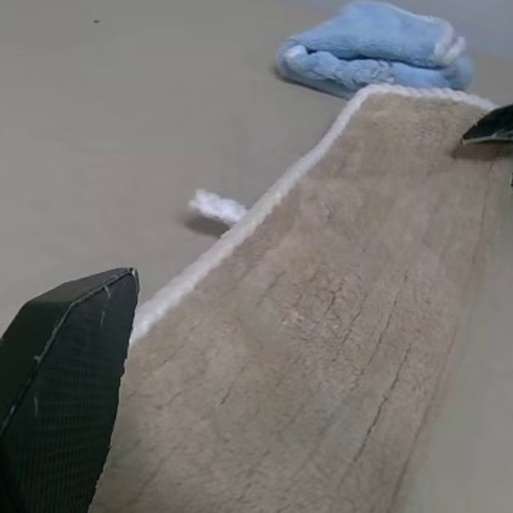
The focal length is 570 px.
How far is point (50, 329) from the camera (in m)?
0.070
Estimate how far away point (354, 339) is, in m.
0.216
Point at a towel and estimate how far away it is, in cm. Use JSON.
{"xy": [377, 43], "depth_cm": 46.4}
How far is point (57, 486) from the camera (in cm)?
6.8
